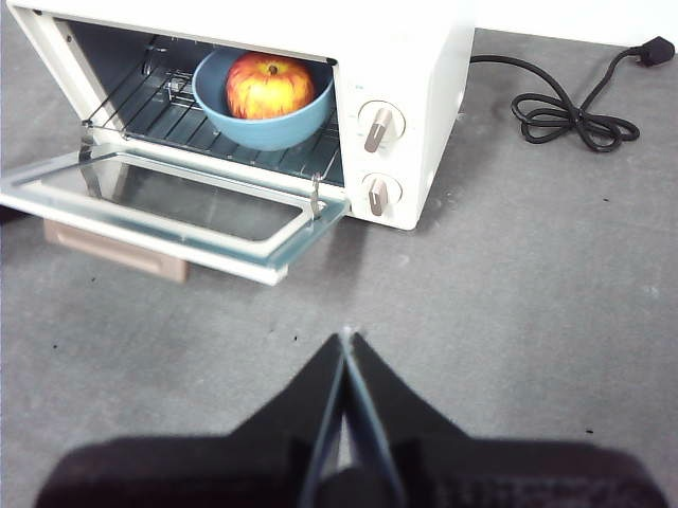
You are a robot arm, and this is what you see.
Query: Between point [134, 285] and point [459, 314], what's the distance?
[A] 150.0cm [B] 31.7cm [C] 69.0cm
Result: B
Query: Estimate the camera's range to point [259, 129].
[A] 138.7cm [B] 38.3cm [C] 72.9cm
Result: B
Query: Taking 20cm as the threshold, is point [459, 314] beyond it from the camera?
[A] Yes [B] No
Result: A
